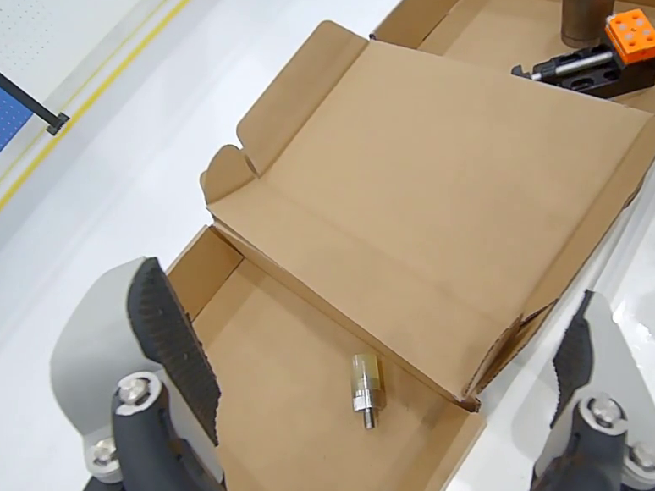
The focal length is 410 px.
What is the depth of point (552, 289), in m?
0.26
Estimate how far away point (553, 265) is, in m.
0.29
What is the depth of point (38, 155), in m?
2.14
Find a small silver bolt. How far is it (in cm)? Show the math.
Location: (366, 388)
Opposite edges: (364, 354), (369, 429)
Size in the image = sqrt((369 - 364)^2 + (429 - 354)^2) = 75 px
Actual size ≈ 6.1 cm
Depth = focal length * actual size / size in the image = 410 * 6.1 / 75 = 33.3 cm
